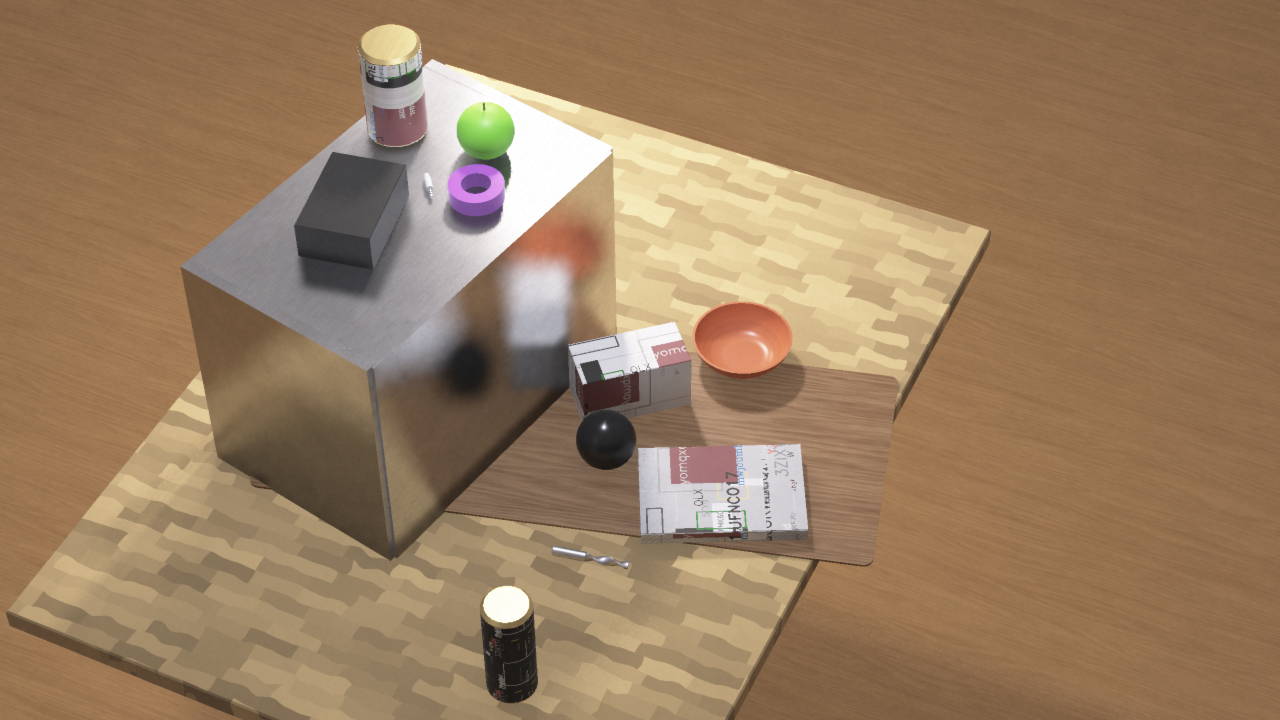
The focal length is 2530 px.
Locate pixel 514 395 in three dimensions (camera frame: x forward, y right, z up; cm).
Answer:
(277.8, -13.8, -3.9)

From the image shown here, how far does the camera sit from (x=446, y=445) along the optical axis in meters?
2.70

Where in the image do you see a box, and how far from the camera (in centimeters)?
[631,372], 279.9 centimeters

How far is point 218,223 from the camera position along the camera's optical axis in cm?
422.6

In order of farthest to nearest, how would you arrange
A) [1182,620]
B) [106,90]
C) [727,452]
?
[106,90]
[1182,620]
[727,452]

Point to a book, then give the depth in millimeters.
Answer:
(722,494), 2751 millimeters

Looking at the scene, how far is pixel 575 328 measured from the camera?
2.83m

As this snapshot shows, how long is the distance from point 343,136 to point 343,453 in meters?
0.36

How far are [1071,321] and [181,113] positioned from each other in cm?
157.9

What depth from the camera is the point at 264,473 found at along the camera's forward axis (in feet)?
9.10

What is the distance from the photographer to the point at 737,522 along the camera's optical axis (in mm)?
2724

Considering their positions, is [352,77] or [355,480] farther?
[352,77]

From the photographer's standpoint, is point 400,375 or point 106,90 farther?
point 106,90

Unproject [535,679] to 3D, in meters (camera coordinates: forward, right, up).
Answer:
(2.581, -0.107, -0.326)

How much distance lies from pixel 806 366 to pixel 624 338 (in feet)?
0.73

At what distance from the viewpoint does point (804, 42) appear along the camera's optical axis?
4538 millimetres

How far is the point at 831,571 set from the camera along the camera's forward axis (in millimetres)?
3708

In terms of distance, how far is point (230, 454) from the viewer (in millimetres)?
2795

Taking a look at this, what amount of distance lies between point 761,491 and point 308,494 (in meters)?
0.49
